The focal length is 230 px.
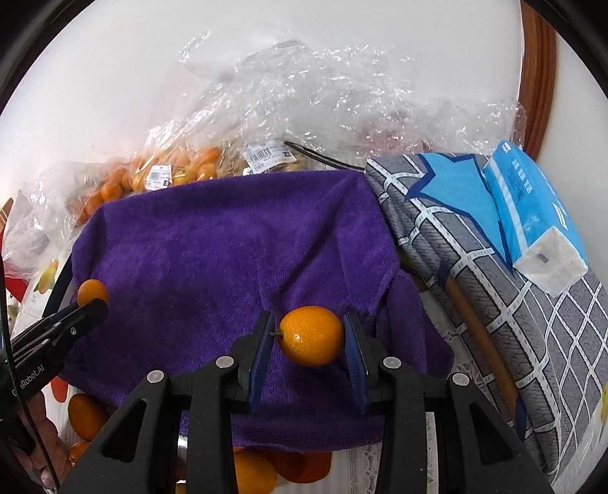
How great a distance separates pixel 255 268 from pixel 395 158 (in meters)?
0.154

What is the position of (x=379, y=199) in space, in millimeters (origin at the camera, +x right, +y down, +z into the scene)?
(63, -52, 194)

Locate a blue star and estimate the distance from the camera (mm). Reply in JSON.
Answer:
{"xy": [461, 187], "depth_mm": 180}

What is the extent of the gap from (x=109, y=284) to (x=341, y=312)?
225 millimetres

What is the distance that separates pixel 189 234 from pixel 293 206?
0.107 meters

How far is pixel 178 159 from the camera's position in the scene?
253 millimetres

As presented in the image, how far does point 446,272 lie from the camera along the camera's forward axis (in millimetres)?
134

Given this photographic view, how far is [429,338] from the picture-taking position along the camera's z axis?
0.129 metres

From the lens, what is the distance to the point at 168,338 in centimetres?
14.1

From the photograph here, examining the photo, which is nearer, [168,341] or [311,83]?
[168,341]

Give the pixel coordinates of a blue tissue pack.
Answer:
[532, 204]

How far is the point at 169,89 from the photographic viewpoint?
0.808 ft

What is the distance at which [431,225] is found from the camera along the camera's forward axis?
0.454 feet

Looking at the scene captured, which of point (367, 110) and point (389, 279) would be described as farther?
point (367, 110)

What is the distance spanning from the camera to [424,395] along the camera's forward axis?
0.061m

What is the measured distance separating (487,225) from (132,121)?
1.723 feet

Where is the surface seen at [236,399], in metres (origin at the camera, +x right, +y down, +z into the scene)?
(-0.023, 0.044, 0.062)

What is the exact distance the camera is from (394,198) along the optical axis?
0.549ft

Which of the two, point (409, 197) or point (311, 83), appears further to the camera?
point (311, 83)
